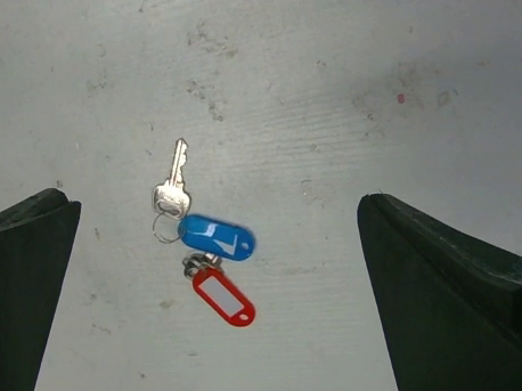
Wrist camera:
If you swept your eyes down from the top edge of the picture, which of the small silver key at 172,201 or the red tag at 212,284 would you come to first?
the small silver key

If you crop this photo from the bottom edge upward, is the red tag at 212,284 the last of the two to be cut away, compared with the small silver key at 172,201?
no

